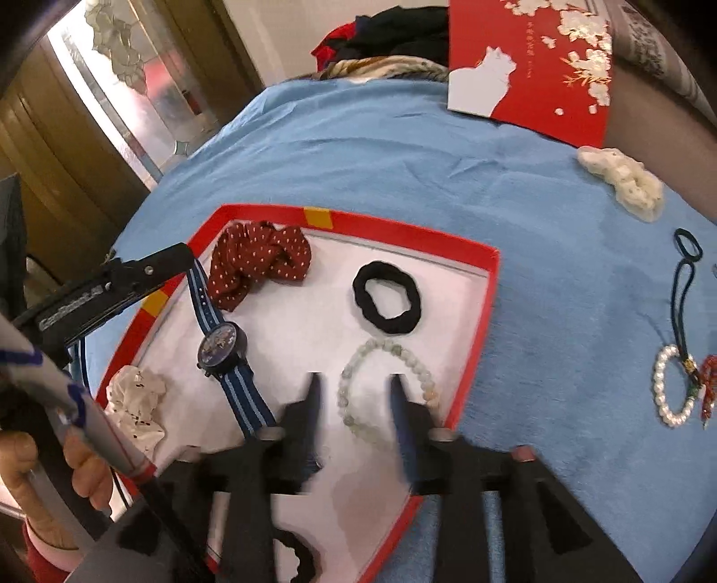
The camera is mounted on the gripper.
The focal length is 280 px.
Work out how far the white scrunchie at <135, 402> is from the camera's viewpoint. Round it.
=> 5 in.
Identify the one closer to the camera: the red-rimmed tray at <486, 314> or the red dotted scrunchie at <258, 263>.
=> The red-rimmed tray.
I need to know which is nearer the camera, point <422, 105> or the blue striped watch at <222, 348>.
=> The blue striped watch at <222, 348>.
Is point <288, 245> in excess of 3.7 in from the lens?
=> Yep.
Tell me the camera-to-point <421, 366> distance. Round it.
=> 6 in.
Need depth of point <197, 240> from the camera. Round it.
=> 9 in.
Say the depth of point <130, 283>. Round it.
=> 4 in.
